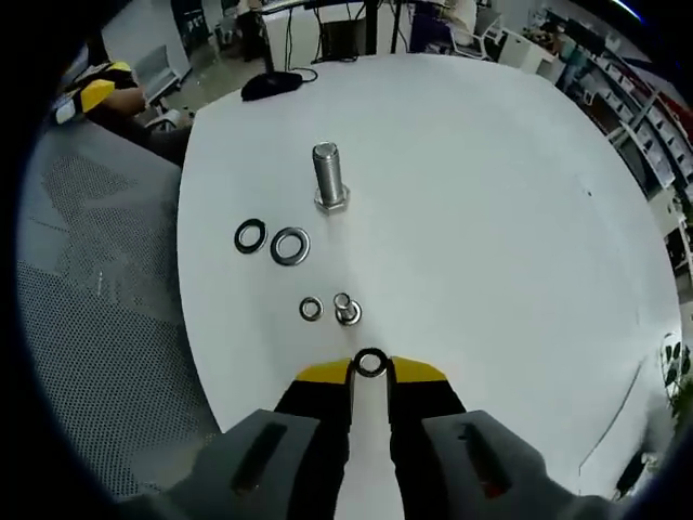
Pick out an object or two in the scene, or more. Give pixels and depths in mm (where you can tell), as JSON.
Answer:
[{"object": "large threaded stud", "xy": [329, 177], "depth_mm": 171}, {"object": "silver washer", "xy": [289, 244], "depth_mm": 200}, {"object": "dark washer", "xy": [250, 235], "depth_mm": 203}, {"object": "mesh chair", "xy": [97, 326]}, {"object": "small threaded stud", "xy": [345, 310]}, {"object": "white table", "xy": [487, 217], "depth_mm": 213}]

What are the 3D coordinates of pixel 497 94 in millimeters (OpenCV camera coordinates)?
(291, -353, 329)

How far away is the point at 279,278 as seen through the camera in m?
0.189

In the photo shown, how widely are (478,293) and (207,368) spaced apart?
25.7 cm

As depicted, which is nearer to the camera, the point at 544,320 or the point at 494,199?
the point at 544,320

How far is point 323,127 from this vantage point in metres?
0.259

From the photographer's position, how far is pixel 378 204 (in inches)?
8.47

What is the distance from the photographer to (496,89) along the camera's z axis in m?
0.341

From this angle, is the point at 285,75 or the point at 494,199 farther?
the point at 285,75

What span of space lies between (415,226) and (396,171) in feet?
0.227

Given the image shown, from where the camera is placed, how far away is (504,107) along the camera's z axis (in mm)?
308

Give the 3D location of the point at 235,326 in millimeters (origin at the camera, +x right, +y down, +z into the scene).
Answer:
(-111, 59, 173)

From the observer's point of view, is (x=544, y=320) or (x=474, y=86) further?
(x=474, y=86)

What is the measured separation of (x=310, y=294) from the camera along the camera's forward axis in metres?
0.185

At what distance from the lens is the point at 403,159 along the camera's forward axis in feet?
0.779

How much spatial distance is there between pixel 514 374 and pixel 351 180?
251mm

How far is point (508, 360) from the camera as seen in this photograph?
6.39 inches

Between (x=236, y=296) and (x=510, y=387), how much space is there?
265 millimetres
